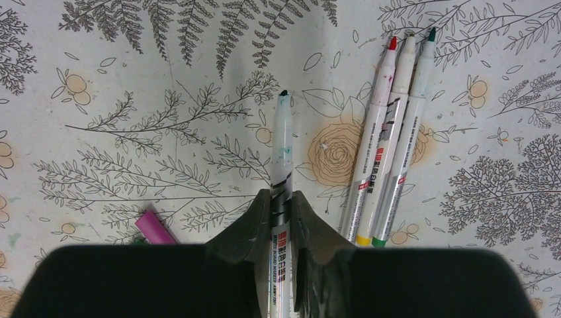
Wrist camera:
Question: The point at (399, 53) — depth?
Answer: 15.8 cm

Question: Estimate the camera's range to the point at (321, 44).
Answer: 15.3 cm

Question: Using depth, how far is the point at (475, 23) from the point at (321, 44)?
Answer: 8.5 cm

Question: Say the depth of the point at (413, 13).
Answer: 15.1 cm

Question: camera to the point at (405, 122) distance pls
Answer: 16.4 cm

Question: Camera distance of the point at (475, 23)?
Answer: 15.4 cm

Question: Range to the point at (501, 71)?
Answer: 16.4 cm

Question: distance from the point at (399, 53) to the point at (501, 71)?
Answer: 6.2 cm

